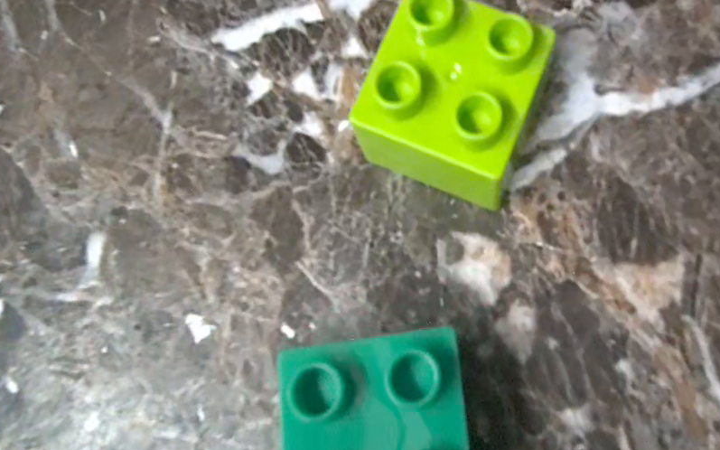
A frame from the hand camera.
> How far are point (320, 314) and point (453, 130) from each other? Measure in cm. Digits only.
4.6
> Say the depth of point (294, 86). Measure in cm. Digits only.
14.4
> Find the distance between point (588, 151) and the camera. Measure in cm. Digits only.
12.6
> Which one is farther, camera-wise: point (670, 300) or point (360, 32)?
point (360, 32)
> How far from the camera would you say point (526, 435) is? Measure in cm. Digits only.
11.5
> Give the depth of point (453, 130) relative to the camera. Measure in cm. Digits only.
10.9
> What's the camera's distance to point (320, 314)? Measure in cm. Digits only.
13.0
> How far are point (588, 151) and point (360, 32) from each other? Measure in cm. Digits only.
5.9
